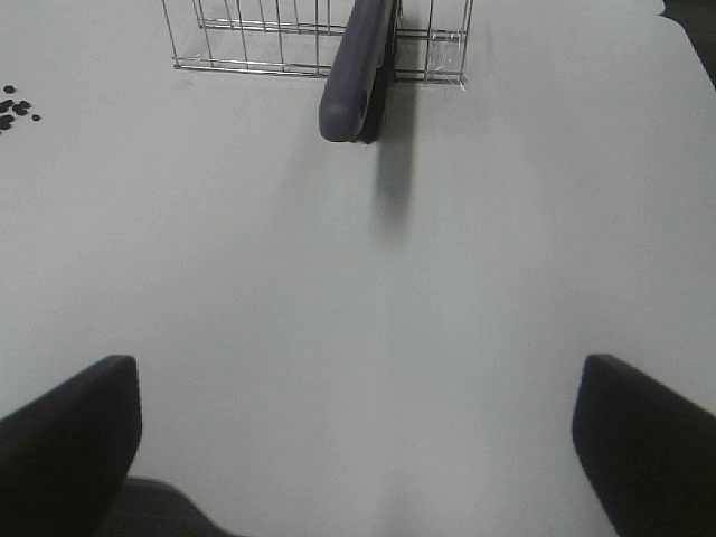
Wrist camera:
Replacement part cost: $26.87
Query: Please compute the straight-line distance between point (33, 34) and the point at (355, 78). [millimetres] Answer in JSON.
Result: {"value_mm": 443}
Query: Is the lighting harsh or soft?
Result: The lighting looks soft and fairly even, with only faint shadows.
Query: Could you estimate how far the point at (355, 78) is from the camera (millimetres)? Answer in JSON.
Result: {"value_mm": 347}
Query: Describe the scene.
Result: A mostly bare, pale surface fills the view, with a wire rack or basket at the top and a long dark object with a rounded end in front of it. A few black spots are at the left edge, and dark gripper fingers reach in from the lower corners.
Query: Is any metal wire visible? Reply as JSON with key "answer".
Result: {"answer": "yes"}
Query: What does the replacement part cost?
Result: The replacement part costs $26.87.
Query: Depth of point (33, 34) from the viewer (millimetres)? Answer in JSON.
Result: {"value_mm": 599}
